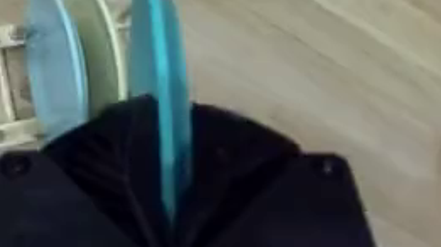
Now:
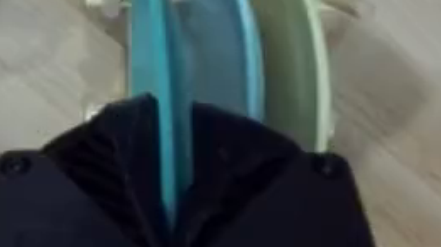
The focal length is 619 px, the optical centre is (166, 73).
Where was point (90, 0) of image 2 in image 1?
out of view
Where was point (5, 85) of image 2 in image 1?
out of view
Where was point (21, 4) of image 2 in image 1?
out of view
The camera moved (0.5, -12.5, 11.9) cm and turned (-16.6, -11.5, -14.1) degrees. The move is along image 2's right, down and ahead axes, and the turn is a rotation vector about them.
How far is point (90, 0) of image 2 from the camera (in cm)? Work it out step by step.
Same point in image 1: out of view, so can't triangulate
Depth by eye ≈ 28.9 cm
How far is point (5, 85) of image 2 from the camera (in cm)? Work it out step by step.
Same point in image 1: out of view, so can't triangulate
Depth by eye ≈ 31.3 cm
